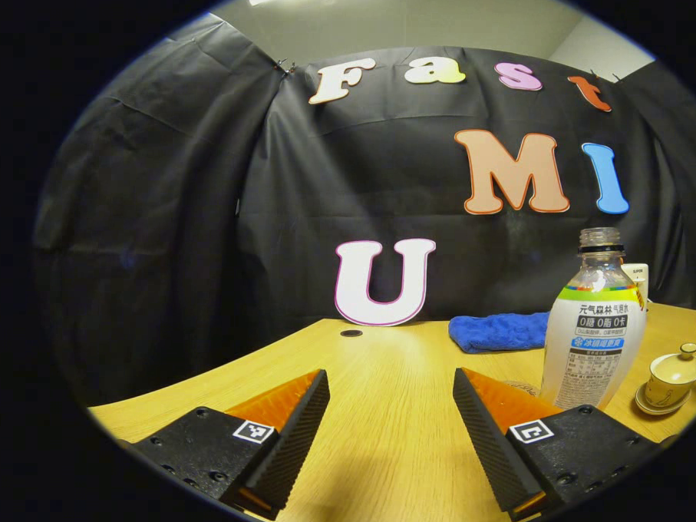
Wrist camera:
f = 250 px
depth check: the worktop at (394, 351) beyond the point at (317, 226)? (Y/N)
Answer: N.
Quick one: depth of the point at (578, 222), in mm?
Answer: About 477 millimeters.
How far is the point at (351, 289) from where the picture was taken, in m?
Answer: About 0.640 meters.
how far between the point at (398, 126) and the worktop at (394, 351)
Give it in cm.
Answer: About 72.9 centimeters.
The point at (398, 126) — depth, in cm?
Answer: About 66.7 centimeters.
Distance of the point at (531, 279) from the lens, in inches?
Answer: About 21.7 inches.
